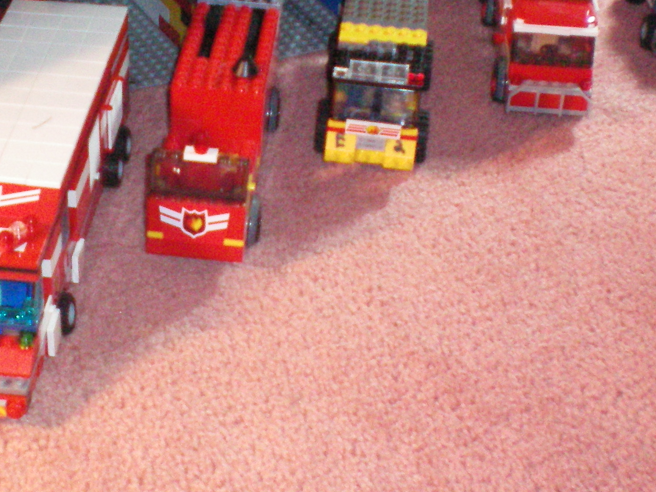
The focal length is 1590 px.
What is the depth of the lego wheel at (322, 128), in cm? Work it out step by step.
Edges: (325, 97), (318, 153)
True size ≈ 3.1 cm
Size in pixels = sqrt((325 - 318)^2 + (153 - 97)^2) = 56 px
Distance from the camera = focal length * true size / size in pixels = 1590 * 3.1 / 56 = 88.0 cm
